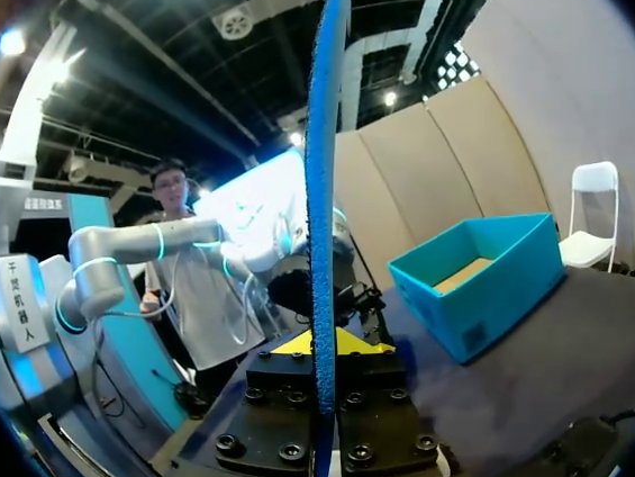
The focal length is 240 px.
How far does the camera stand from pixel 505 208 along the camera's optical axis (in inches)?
74.41

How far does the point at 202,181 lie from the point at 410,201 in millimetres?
4926

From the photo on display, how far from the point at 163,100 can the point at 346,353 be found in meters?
4.53

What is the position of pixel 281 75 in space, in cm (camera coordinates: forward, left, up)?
(397.9, 76.8, 331.3)

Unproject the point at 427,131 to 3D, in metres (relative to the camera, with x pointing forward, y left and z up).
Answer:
(2.053, -1.111, 1.103)

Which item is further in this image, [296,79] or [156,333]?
[296,79]

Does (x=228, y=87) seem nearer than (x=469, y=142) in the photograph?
No

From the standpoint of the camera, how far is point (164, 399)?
1637mm

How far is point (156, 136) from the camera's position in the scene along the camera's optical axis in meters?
3.53

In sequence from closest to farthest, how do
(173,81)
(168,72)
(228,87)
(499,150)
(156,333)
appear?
(499,150)
(156,333)
(168,72)
(173,81)
(228,87)

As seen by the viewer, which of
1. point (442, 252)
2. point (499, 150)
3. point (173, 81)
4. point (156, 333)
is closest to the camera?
point (442, 252)

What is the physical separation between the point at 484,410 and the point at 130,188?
5547 millimetres

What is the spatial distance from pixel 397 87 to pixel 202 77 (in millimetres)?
4308

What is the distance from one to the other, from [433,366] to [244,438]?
40.8 cm

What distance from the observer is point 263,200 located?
1873mm

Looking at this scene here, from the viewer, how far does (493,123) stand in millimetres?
1734

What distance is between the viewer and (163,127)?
11.349 ft

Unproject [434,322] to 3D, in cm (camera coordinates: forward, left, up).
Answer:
(37.6, -21.3, -15.3)

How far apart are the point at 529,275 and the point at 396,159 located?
2.10m

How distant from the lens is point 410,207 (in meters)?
2.19

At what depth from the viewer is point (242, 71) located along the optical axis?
3400 millimetres

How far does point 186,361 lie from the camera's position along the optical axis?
2.23 meters
